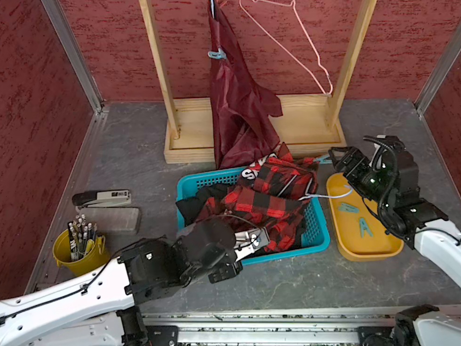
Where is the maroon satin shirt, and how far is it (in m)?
(243, 132), 0.957 m
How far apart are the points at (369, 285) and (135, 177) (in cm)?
71.9
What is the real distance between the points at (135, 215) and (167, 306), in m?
0.25
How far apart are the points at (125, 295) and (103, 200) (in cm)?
53.6
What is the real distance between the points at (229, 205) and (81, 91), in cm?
73.3
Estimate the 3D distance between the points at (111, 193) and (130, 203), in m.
0.06
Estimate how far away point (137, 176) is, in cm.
104.8
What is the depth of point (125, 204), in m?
0.96
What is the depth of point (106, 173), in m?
1.04
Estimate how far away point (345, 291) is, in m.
0.84
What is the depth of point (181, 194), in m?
0.89
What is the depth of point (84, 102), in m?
1.21
